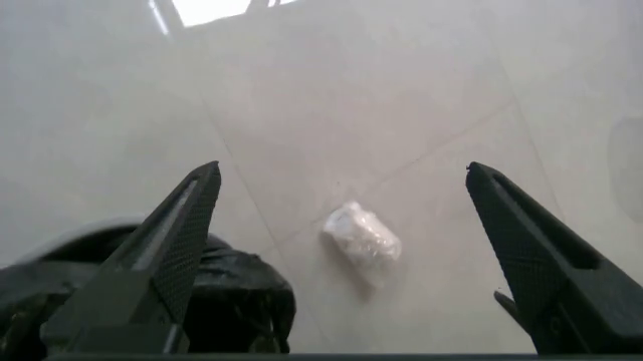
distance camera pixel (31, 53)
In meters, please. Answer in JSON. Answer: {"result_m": 0.467}
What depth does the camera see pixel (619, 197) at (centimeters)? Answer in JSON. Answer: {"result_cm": 112.1}
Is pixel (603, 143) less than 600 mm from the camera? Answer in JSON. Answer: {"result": false}
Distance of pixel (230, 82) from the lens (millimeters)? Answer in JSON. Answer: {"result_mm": 580}
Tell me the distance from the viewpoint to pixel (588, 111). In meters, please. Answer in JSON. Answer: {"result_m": 1.075}
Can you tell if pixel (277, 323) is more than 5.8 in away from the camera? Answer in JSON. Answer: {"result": true}
